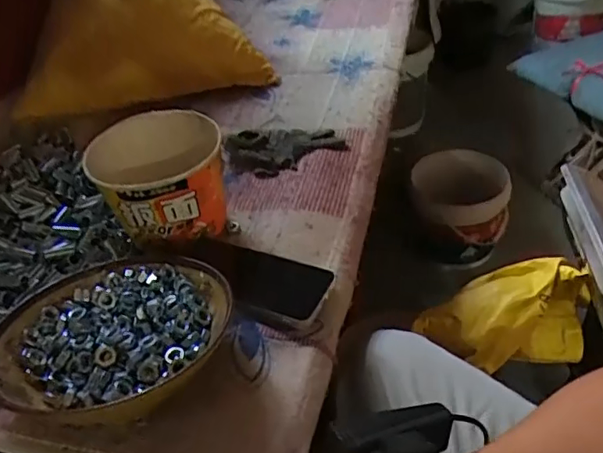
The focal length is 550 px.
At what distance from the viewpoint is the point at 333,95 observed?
2.829 ft

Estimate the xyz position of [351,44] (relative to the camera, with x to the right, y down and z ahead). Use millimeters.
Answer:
(92, -337, 1017)

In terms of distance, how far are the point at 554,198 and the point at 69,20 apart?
3.506 ft

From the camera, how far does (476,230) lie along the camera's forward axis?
3.694 feet

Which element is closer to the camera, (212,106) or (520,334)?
(520,334)

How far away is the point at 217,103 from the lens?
2.881 ft

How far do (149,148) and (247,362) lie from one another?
0.962 ft

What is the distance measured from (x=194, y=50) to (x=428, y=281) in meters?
0.695

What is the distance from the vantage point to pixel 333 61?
38.68 inches

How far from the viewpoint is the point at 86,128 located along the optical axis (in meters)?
0.834

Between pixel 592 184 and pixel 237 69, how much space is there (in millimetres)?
558

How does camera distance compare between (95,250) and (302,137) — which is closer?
(95,250)

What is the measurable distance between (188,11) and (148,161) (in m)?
0.336

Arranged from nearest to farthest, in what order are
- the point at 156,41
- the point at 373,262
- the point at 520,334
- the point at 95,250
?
the point at 95,250 → the point at 520,334 → the point at 156,41 → the point at 373,262

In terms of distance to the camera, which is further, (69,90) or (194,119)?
(69,90)

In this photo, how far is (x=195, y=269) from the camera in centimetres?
50.1

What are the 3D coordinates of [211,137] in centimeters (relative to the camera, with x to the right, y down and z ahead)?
(-10.2, -10.1, 62.2)

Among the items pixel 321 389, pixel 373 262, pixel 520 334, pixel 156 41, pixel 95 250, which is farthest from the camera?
pixel 373 262

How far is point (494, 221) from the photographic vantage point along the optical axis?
1.128 meters

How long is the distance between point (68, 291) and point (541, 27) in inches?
64.75

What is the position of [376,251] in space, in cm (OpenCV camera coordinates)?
(15.7, 5.3, 115.2)

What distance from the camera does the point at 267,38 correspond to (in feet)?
3.598

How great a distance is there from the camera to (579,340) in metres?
0.768
